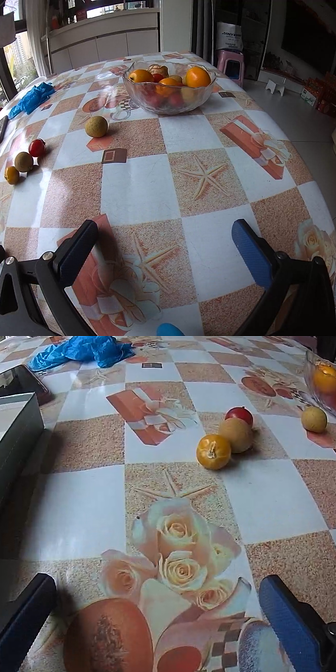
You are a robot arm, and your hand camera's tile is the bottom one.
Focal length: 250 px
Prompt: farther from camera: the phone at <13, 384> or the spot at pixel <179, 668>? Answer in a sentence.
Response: It would be the phone at <13, 384>.

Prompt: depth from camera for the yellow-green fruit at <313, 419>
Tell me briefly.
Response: Somewhere near 193 mm.

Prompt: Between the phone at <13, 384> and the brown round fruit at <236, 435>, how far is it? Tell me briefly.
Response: Somewhere around 280 mm.

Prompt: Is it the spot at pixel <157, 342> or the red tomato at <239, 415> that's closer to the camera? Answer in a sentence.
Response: The red tomato at <239, 415> is the nearer one.

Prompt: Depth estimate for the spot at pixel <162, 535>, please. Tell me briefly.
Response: Close to 131 mm.

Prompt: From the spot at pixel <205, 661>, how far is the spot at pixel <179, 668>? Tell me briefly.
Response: Straight line: 12 mm.

